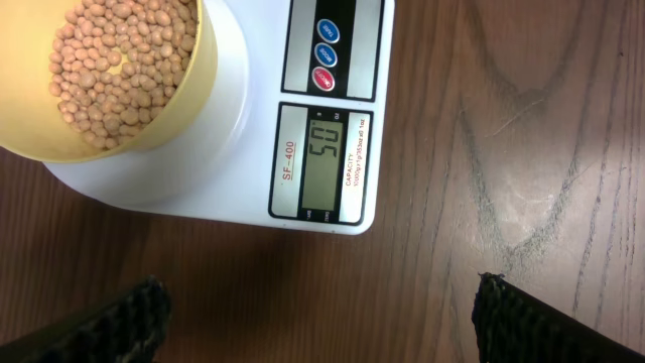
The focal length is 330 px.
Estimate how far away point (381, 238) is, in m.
0.20
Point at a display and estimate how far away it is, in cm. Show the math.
Position in the image: (326, 130)
Opposite edges: (319, 209), (327, 121)
Size in pixels = sqrt((327 - 319)**2 + (209 - 121)**2) = 88 px
Physical size ~ 5.2 cm
Depth = focal length * physical size / size in pixels = 330 * 5.2 / 88 = 19.5 cm
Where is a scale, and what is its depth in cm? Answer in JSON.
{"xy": [269, 165], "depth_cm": 19.4}
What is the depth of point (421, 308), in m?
0.20
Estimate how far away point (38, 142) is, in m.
0.15
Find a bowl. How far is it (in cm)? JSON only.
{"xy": [36, 135], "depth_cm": 15.8}
